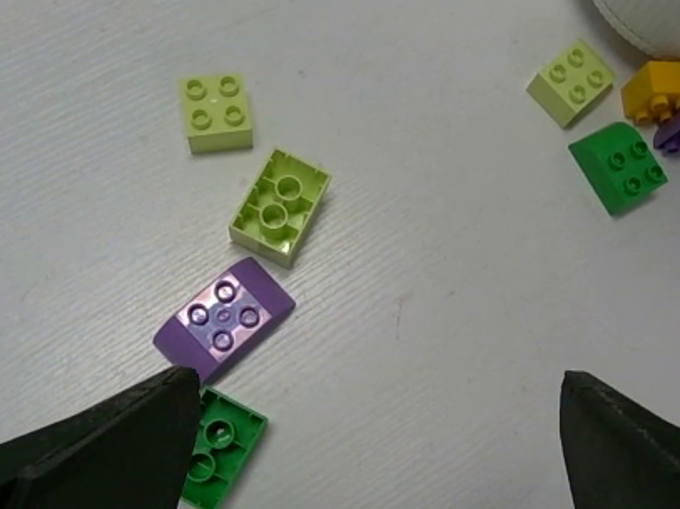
In the camera image, the purple brick located at (233, 314) is absent from which side of the green brick located at (615, 159): right or left? right
Is the green brick located at (615, 159) closer to the image's right edge than to its left edge? yes
Suppose a robot drags the purple brick located at (233, 314) a little to the right. Relative to the image, is that away from the centre or toward the centre? toward the centre
